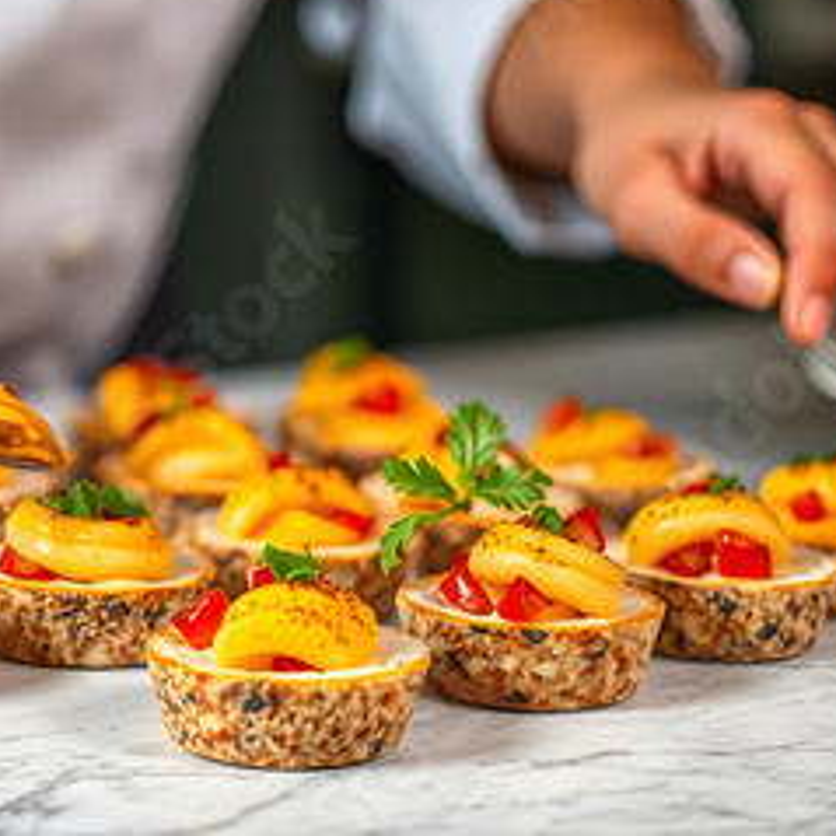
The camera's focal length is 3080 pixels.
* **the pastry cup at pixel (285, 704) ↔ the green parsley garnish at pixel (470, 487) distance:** 0.148 meters
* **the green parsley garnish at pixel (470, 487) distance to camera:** 0.843 meters
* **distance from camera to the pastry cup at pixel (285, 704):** 0.712 meters
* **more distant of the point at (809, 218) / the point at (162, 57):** the point at (162, 57)
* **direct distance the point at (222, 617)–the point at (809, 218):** 0.279 meters
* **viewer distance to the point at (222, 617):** 0.740 meters
